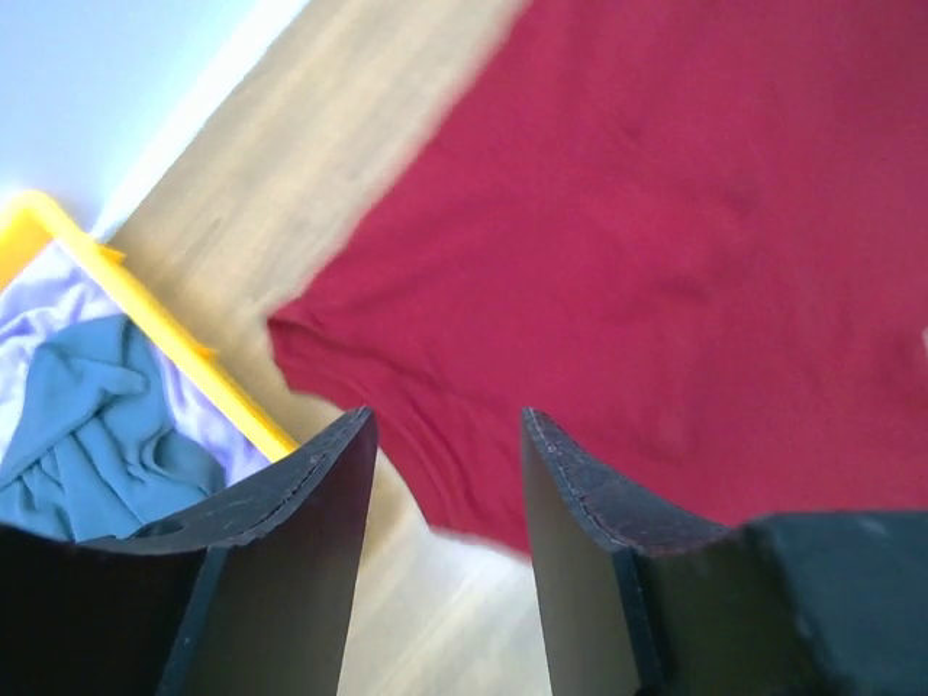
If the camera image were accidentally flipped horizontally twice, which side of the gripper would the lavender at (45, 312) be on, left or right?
left
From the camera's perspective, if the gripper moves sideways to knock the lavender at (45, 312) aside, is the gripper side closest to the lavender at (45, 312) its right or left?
left
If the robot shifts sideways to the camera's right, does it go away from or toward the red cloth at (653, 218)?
toward
